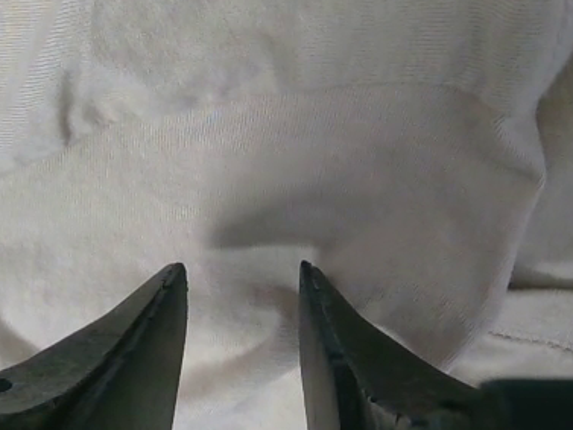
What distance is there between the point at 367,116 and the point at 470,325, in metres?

0.053 m

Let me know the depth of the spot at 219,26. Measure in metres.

0.131 m

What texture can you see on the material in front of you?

It has a fine knit texture with thin ribbed lines in places.

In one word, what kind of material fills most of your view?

Fabric

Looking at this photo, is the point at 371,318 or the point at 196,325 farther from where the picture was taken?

the point at 196,325

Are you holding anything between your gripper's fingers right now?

No, the gripper's fingers are open with nothing held between them.

